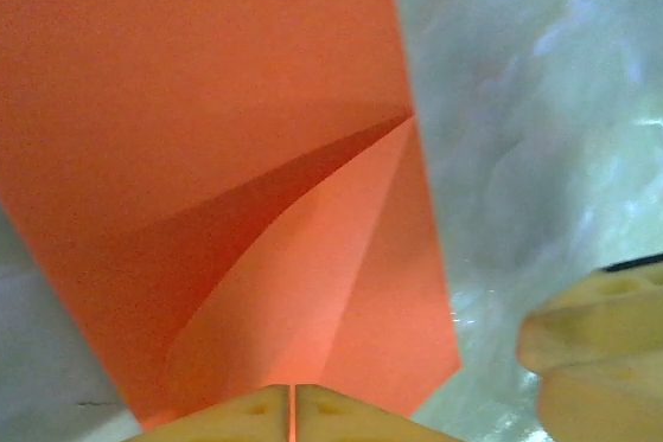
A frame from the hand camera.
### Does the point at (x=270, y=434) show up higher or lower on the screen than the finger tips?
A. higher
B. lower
B

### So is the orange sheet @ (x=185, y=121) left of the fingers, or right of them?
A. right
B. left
B

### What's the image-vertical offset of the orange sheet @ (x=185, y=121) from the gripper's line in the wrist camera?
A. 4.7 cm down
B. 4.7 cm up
B

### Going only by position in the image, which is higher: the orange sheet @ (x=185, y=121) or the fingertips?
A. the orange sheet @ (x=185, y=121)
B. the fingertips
A

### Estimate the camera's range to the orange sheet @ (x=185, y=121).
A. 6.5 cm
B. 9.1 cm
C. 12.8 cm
B

